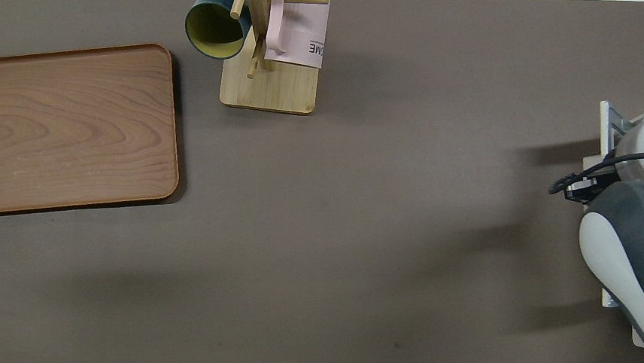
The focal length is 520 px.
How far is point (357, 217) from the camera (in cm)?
85.5
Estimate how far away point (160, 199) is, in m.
0.848
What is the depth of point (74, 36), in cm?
87.8
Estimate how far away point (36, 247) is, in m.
0.842
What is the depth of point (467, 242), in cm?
85.0
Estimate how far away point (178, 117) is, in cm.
86.8
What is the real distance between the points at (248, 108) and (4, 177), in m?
0.419
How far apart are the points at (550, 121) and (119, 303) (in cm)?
78.1
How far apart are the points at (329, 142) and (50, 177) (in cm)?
46.6
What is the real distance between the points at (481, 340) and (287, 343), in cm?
31.8
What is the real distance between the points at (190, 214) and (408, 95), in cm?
41.9
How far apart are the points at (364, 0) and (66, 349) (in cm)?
76.3
